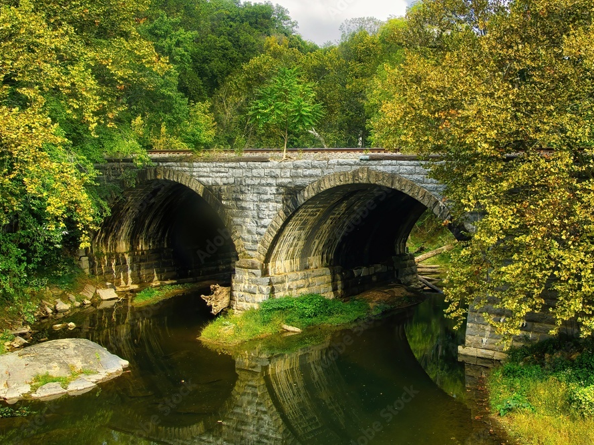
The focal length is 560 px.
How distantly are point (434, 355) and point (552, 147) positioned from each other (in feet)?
31.0

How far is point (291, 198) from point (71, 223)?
11555mm

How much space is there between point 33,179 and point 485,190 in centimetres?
1236

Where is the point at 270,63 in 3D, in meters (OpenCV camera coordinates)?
(-2.04, -12.46, 44.22)

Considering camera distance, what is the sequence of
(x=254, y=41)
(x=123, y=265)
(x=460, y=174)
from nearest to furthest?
(x=460, y=174), (x=123, y=265), (x=254, y=41)

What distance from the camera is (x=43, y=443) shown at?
13457mm

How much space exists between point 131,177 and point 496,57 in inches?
680

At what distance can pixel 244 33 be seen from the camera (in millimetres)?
53003

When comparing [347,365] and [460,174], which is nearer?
[460,174]

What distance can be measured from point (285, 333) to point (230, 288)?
3.93 metres

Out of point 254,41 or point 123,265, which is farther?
point 254,41

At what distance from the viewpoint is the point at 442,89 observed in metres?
15.7

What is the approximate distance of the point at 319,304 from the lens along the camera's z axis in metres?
24.0

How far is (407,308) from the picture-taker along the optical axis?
27168 mm

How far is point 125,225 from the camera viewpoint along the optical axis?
30.8 m

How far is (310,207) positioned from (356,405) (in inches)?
336

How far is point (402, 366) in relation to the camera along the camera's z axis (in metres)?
19.3

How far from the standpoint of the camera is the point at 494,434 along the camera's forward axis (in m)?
13.6

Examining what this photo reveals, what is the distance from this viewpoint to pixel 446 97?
15.2 meters

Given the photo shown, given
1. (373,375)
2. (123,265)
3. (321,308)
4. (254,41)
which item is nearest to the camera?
(373,375)

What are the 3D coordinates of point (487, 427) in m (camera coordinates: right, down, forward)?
(4.74, 5.11, 14.06)

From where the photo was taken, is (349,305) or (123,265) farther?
(123,265)

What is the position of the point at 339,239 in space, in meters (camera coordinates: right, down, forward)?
(1.95, 0.79, 25.78)
